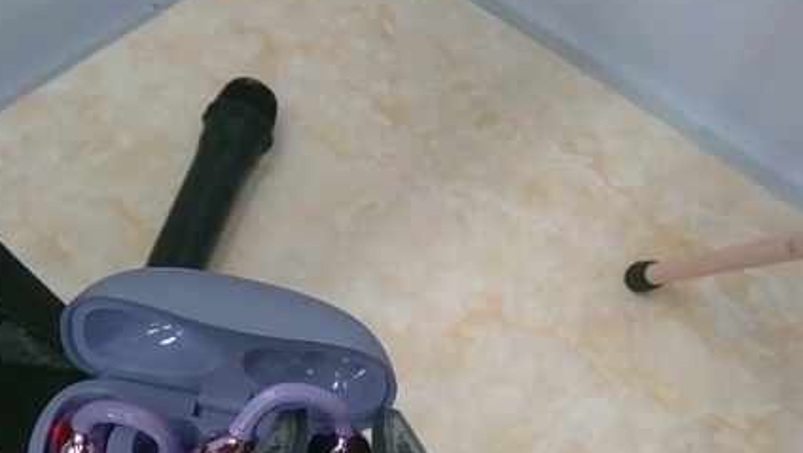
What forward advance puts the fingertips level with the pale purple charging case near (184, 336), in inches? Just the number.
0.4
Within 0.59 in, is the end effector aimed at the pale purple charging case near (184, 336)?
No.
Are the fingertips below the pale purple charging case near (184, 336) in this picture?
Yes.
